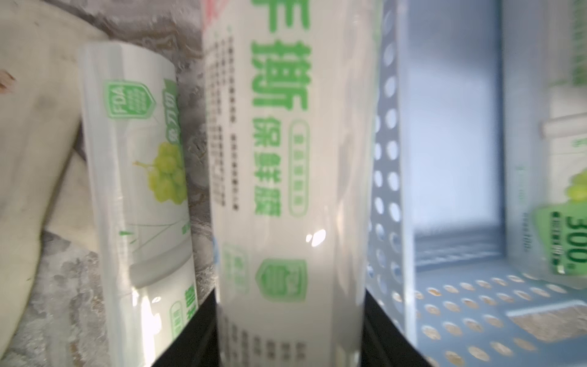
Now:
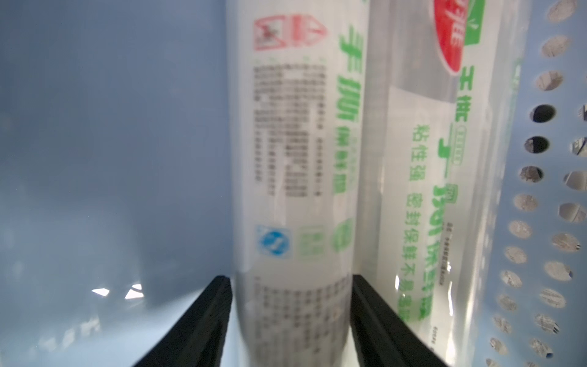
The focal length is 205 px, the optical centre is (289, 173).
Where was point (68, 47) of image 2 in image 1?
out of view
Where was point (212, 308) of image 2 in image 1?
on the gripper
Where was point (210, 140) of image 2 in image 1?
[428, 15]
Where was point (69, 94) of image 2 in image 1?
out of view
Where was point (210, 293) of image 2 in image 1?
on the gripper
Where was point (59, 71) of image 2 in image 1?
out of view
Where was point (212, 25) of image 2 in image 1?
out of view
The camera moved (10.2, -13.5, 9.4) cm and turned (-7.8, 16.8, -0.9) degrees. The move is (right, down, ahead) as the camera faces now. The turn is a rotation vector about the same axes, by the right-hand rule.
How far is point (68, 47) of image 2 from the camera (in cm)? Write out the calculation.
Same point in image 1: out of view, so can't triangulate
Depth by eye ~ 6.7 cm
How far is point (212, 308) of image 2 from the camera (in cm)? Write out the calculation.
Same point in image 1: it moves with the camera, so can't triangulate
Depth by eye ~ 7.7 cm
